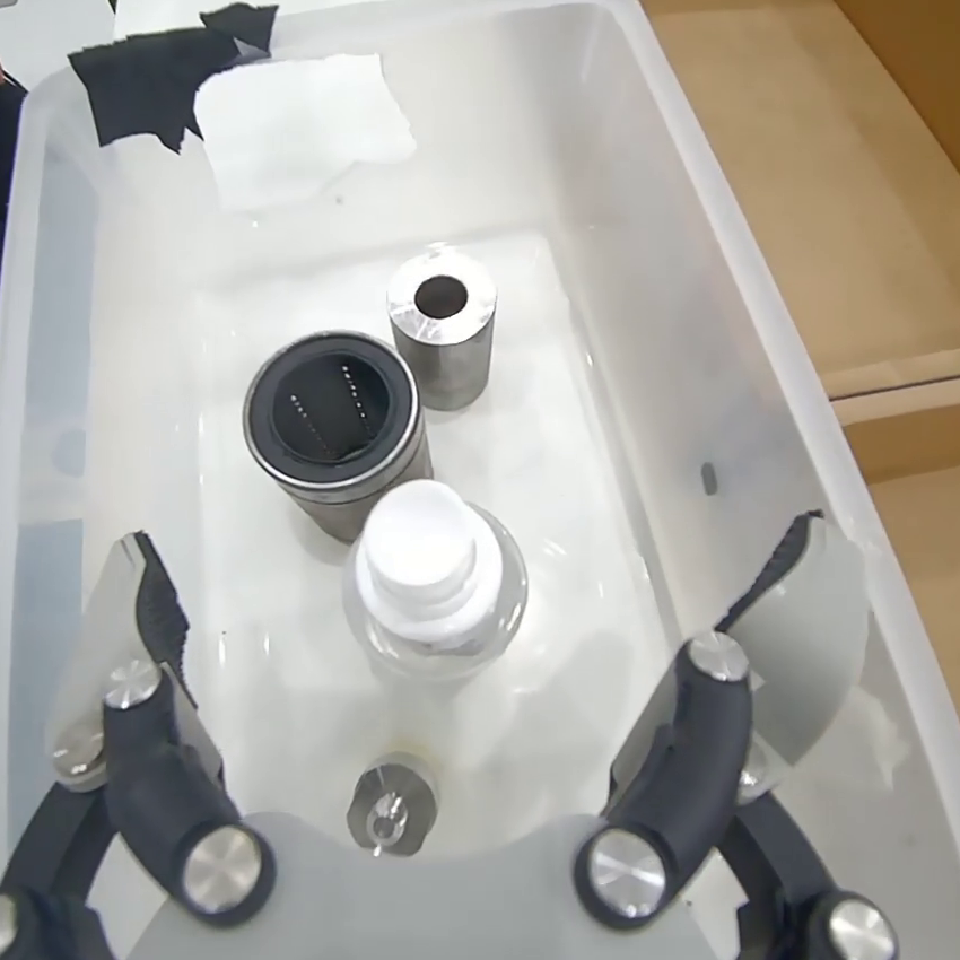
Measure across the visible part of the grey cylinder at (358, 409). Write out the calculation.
Actual size ≈ 4.8 cm
Opposite edges: (274, 479), (408, 369)
Size in the image = √((408 − 274)² + (479 − 369)²) = 173 px
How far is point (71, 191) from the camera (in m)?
0.166
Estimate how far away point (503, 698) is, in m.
0.193
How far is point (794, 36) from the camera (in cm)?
28.6
